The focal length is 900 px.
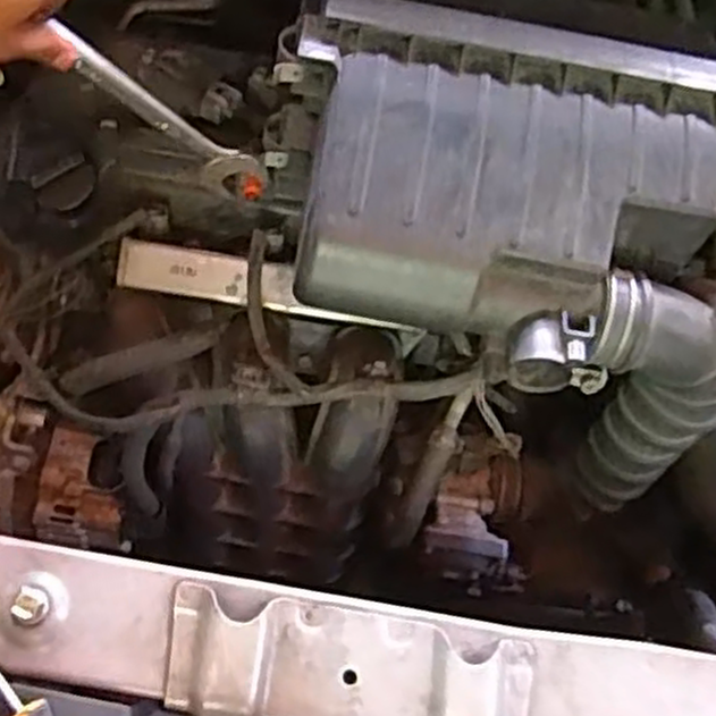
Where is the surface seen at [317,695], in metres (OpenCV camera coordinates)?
(-0.024, 0.178, 0.477)

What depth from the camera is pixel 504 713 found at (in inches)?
19.24

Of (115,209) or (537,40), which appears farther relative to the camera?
(115,209)

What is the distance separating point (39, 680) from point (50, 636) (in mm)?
23

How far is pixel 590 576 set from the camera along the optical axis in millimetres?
797

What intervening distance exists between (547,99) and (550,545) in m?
0.422

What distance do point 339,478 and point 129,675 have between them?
0.201 m

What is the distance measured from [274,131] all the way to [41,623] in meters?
0.333

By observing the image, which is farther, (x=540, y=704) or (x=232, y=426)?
(x=232, y=426)

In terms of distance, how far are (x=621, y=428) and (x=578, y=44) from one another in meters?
0.242

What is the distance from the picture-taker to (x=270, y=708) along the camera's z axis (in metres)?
0.470

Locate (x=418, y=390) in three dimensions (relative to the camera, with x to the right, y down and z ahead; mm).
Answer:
(35, 21, 578)

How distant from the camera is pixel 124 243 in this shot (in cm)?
60.2

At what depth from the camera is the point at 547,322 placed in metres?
0.514

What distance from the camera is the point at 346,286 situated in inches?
20.22

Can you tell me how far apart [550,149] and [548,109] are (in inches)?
1.01

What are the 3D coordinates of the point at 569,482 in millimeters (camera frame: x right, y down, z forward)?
(149, 91, 681)

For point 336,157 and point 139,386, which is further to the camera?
point 139,386

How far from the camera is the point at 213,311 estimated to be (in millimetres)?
614

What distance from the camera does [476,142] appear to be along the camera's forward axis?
0.518 m

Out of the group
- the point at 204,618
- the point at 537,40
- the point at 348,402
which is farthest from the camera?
the point at 348,402

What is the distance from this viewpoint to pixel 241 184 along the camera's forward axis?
0.604 m

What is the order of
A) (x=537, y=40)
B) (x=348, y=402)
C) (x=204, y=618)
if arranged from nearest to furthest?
(x=204, y=618)
(x=537, y=40)
(x=348, y=402)
